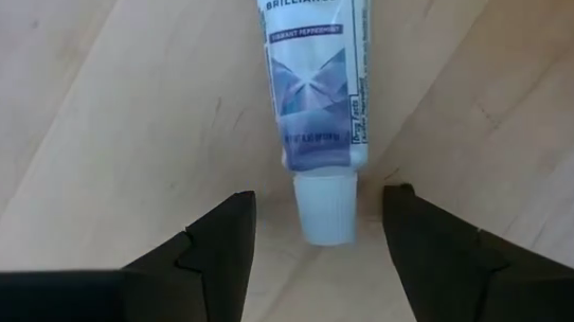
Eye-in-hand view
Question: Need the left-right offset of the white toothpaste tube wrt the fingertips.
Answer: Estimate: 0.4 cm left.

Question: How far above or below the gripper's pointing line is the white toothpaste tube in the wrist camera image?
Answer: 4.3 cm up relative to the gripper axis.

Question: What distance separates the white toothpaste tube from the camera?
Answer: 7.7 cm, roughly.

